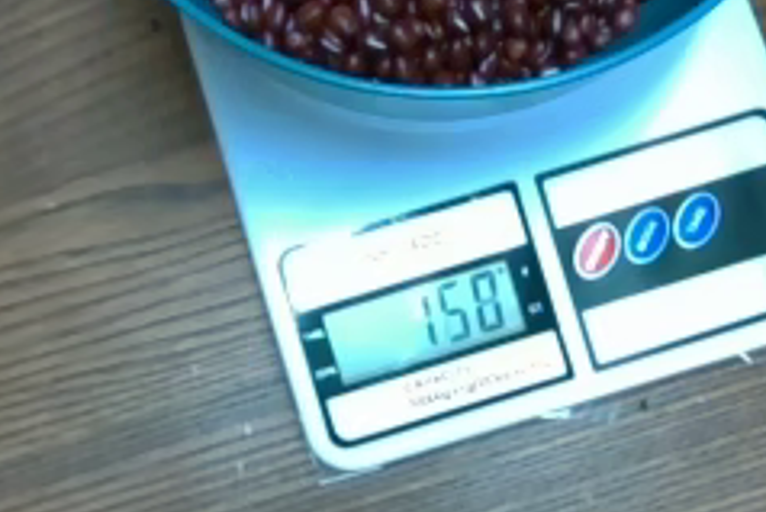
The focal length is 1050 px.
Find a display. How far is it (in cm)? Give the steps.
Position in the image: (448, 313)
Edges: (335, 351), (516, 293)
Apparent size = sqrt((516 - 335)^2 + (351 - 293)^2) = 190 px
Real size: about 5.1 cm
Distance = focal length * real size / apparent size = 1050 * 5.1 / 190 = 28.2 cm
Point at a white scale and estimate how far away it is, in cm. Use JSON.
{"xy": [526, 259], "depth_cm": 28.3}
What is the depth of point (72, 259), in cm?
30.4
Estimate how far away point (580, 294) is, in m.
0.284
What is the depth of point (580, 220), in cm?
28.4
